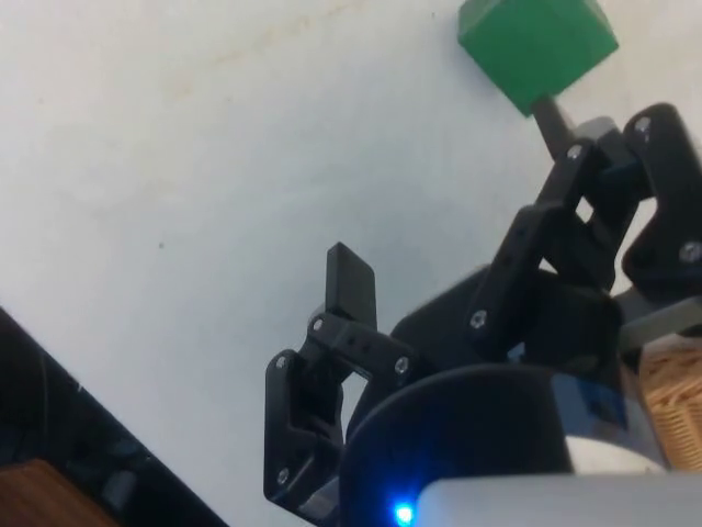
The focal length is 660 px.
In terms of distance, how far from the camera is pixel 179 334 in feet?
1.681

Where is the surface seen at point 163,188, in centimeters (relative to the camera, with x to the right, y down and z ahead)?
(-12.1, -5.6, 42.9)

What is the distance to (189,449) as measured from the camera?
0.604m

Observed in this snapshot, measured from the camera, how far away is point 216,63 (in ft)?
1.213

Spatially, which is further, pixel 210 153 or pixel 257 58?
pixel 210 153

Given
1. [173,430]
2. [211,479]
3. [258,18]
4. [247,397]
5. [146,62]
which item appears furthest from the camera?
[211,479]

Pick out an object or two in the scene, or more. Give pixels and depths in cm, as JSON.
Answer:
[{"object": "green block", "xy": [535, 42], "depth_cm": 28.5}]

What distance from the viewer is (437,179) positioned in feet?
1.287

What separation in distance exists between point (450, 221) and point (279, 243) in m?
0.114

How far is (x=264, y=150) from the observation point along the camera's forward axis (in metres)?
0.399

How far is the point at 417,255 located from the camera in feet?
1.406

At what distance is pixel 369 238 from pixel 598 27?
0.630ft

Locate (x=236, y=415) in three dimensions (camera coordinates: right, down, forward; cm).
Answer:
(-9.9, 11.8, 56.3)

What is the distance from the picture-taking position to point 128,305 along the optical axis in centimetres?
50.2

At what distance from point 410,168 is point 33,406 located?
0.999 meters

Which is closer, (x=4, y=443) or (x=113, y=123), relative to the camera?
(x=113, y=123)

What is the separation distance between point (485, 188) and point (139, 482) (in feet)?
5.239

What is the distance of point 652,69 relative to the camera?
1.095ft
